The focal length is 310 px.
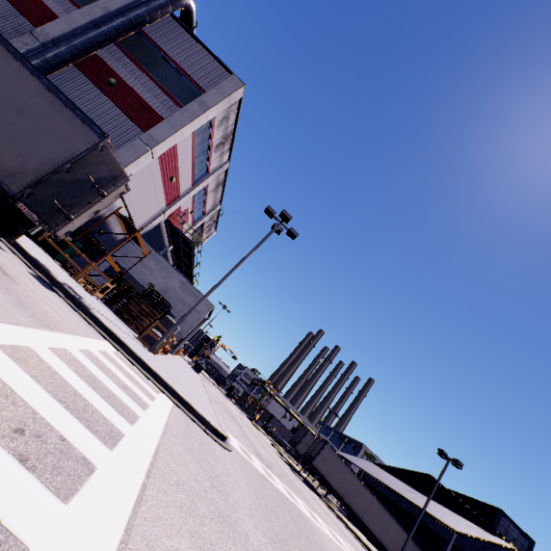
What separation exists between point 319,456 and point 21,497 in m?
35.3

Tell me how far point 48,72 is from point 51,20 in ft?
16.7

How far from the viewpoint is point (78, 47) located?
614 inches

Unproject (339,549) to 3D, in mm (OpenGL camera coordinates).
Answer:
(2421, -10457, -11571)

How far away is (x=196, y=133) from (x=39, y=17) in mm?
9872

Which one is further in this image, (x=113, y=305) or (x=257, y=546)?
(x=113, y=305)

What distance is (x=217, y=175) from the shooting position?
2730 cm

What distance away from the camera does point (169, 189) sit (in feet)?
73.8

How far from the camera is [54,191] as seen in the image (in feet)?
26.2

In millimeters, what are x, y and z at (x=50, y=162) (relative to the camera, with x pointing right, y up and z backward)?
(-5687, 2851, -7801)

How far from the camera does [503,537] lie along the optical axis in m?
28.0

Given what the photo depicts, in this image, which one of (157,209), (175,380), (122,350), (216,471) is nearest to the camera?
(216,471)

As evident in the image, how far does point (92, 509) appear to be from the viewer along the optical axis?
8.28ft

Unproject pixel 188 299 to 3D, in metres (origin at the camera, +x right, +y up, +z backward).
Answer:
(-6.69, -1.81, -23.42)

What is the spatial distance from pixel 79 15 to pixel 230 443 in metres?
24.1

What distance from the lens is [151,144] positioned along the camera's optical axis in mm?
16951

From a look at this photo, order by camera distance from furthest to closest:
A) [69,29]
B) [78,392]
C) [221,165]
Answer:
[221,165] > [69,29] > [78,392]

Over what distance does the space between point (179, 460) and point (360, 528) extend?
4238cm

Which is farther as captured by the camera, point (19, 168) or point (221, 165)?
point (221, 165)

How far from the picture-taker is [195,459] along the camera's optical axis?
621cm

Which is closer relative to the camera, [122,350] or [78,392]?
[78,392]

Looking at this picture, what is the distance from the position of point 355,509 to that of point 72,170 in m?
38.5

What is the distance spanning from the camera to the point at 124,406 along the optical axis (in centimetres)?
549
